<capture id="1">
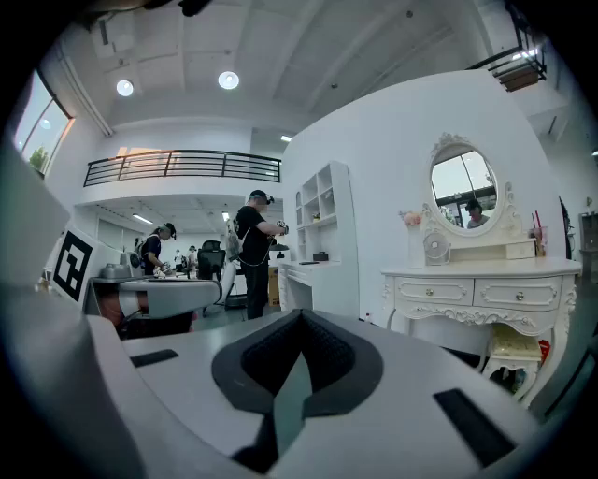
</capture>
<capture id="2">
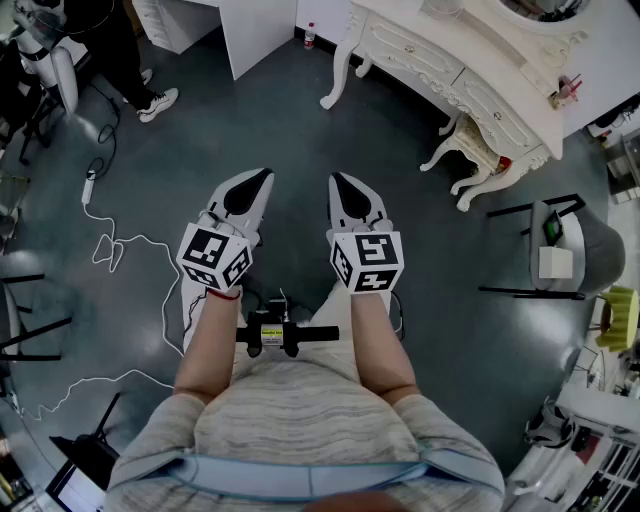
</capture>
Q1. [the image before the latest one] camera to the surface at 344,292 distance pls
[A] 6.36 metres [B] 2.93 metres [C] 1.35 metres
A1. [C]

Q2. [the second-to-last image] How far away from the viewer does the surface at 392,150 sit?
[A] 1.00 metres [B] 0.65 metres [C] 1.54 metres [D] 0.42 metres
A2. [A]

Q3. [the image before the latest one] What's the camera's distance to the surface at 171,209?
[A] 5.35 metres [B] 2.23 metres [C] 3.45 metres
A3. [C]

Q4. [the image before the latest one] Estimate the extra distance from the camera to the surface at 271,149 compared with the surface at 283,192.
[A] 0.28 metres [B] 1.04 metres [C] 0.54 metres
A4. [C]

